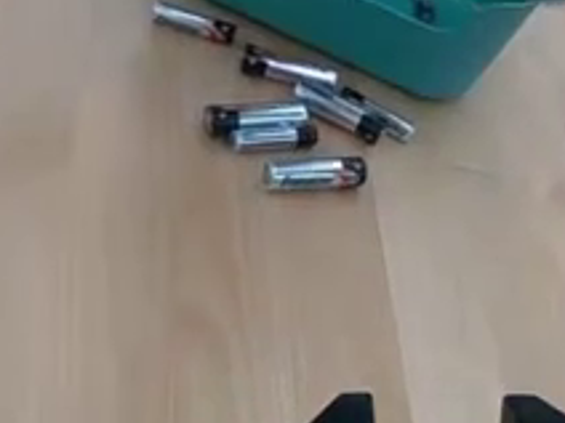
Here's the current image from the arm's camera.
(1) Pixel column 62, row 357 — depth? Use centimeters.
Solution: 31.8 cm
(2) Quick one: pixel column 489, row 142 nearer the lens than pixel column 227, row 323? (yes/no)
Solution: no
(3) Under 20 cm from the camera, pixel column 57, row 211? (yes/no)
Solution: no
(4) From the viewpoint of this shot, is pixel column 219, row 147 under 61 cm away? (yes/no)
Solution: yes
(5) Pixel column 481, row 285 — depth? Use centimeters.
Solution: 39.6 cm
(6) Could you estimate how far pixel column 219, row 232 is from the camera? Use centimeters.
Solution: 37.7 cm
